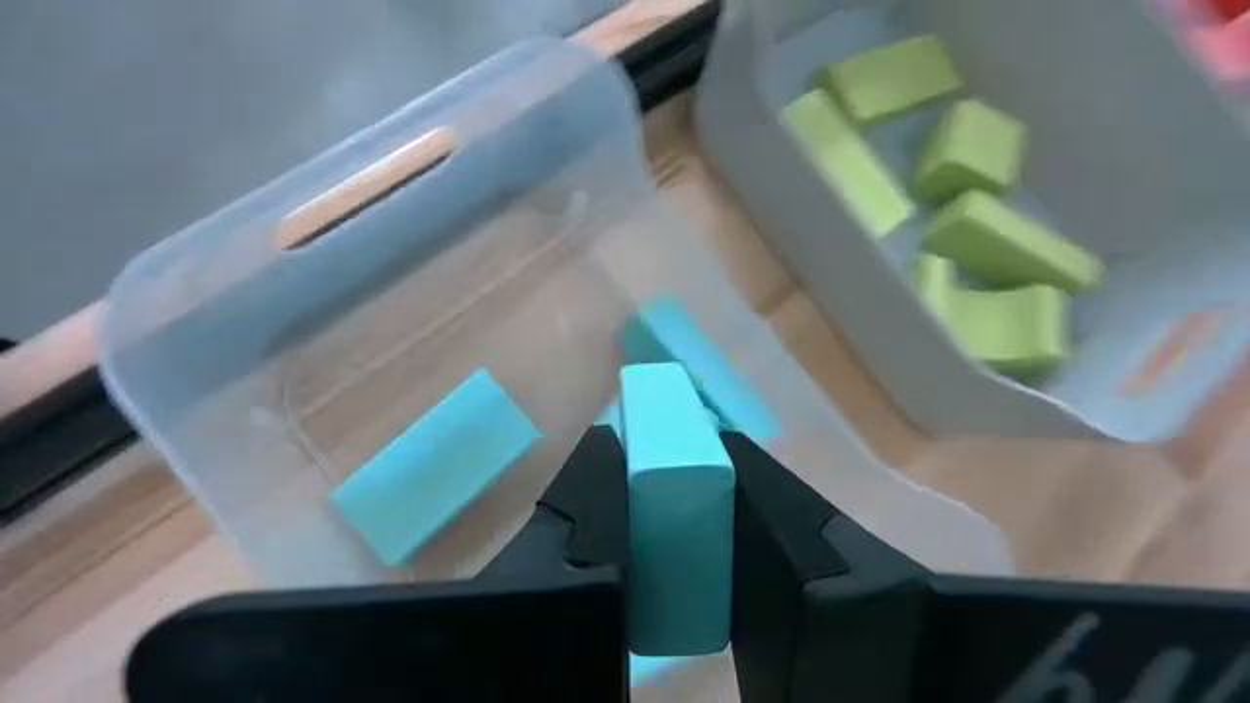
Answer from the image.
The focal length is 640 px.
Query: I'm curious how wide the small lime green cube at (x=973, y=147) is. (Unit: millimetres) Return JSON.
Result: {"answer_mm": 38}
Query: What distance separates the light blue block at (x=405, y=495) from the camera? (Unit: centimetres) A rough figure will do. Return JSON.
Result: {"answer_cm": 19}
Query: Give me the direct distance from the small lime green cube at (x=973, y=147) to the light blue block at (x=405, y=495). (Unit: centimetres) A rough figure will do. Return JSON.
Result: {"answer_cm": 25}
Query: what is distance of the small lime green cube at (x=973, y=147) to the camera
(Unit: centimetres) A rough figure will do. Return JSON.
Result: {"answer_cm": 25}
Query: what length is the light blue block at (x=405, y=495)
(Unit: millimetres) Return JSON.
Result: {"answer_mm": 60}
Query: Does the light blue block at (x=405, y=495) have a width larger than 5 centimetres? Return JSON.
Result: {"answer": false}
